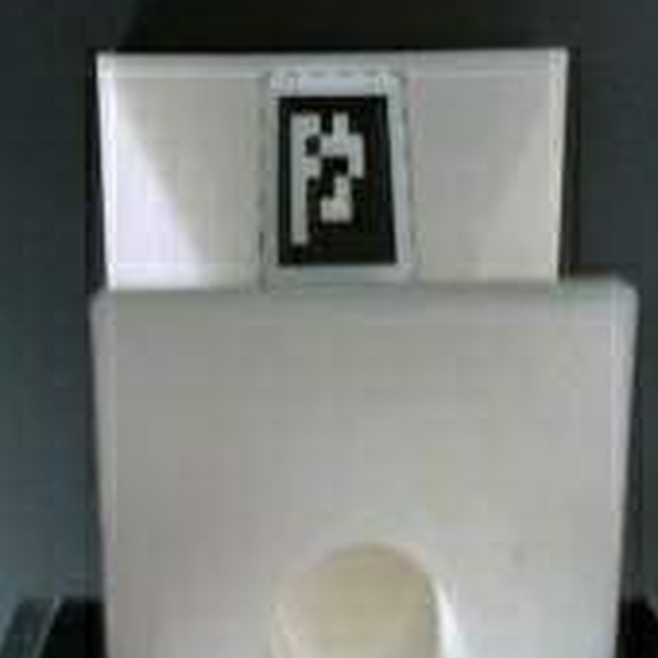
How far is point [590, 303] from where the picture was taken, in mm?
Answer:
65 mm.
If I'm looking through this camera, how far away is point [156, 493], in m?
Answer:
0.065 m.
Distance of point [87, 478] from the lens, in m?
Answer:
0.132 m.
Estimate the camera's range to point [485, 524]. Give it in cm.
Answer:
6.7 cm.
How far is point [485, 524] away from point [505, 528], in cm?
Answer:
0.2 cm.
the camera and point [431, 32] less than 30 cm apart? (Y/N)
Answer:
Y.
